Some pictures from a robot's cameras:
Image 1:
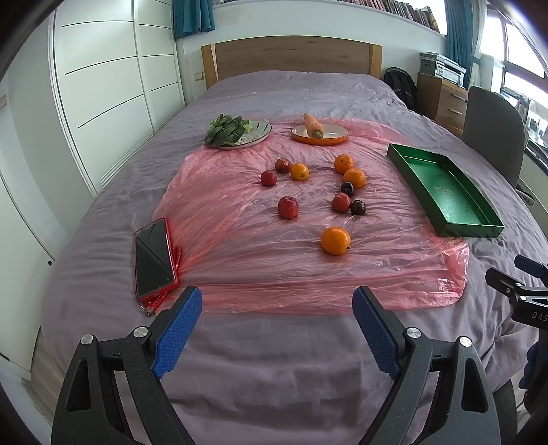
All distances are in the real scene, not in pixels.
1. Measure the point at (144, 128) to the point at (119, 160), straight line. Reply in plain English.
Straight line: 13.5 in.
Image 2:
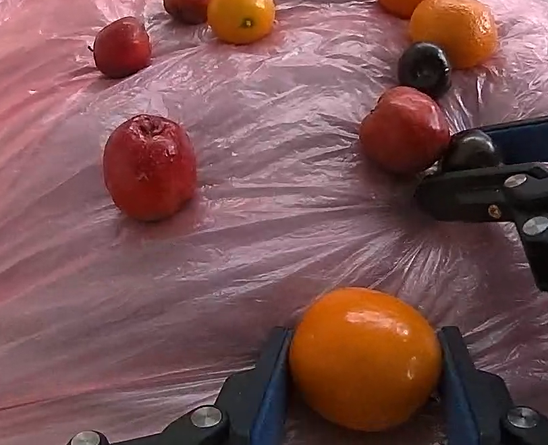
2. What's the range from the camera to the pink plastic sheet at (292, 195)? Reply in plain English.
Estimated at 5.4 in.
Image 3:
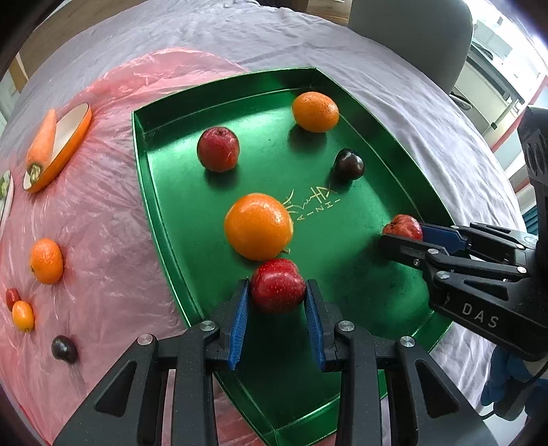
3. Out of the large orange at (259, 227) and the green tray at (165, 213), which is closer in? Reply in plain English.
The nearer one is the large orange.
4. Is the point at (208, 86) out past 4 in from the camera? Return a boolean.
True
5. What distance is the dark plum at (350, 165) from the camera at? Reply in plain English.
About 6.2 in.
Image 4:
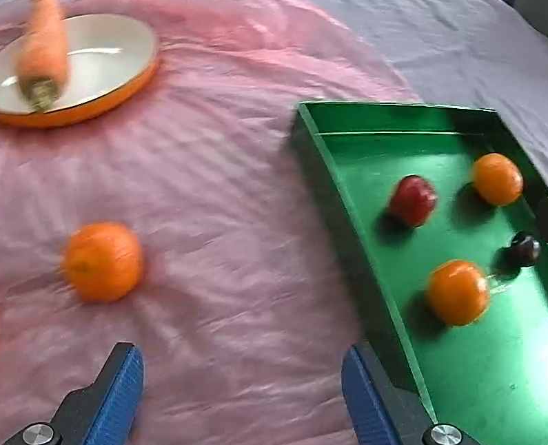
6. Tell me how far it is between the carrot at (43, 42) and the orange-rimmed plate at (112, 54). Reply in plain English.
~3.1 in
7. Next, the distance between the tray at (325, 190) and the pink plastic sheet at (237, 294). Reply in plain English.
My estimate is 3.5 in.
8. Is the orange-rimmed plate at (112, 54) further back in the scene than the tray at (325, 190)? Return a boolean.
True
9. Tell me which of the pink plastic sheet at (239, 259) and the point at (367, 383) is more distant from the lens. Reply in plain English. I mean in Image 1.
The pink plastic sheet at (239, 259) is the farther one.
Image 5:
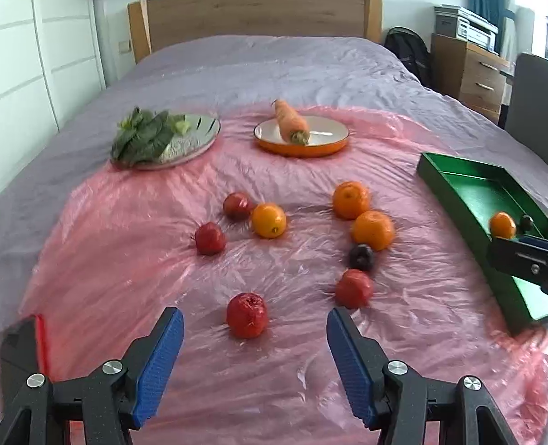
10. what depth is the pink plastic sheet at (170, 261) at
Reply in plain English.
It's about 10.1 in away.
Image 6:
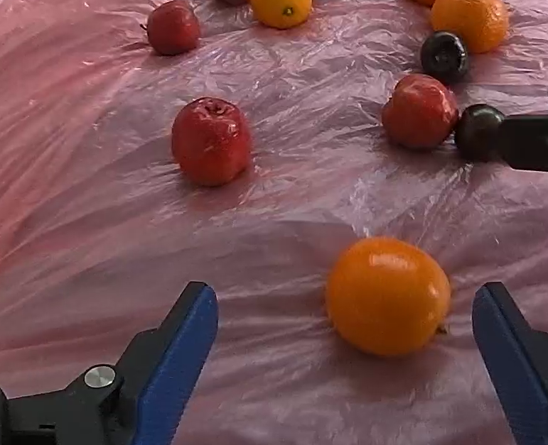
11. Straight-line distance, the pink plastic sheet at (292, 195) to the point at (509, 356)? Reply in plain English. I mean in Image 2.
3.4 in or so.
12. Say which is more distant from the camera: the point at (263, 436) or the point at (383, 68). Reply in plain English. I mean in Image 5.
My answer is the point at (383, 68).
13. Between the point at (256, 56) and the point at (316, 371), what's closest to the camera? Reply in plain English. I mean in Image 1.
Pretty sure it's the point at (316, 371).
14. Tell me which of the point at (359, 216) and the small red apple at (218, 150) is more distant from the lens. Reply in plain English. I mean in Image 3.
The point at (359, 216) is the more distant one.
